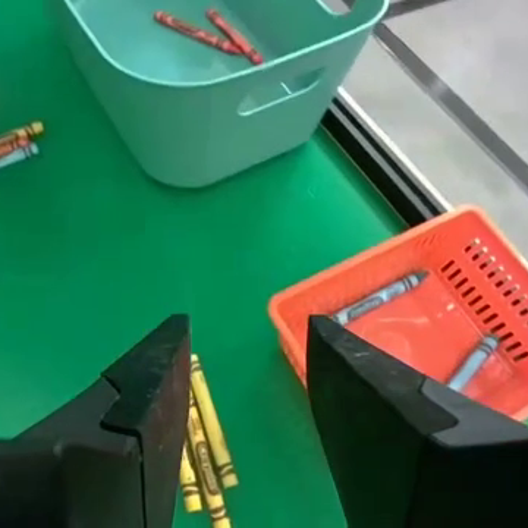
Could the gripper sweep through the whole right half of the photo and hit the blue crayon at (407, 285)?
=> yes
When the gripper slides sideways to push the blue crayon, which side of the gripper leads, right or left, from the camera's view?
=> right
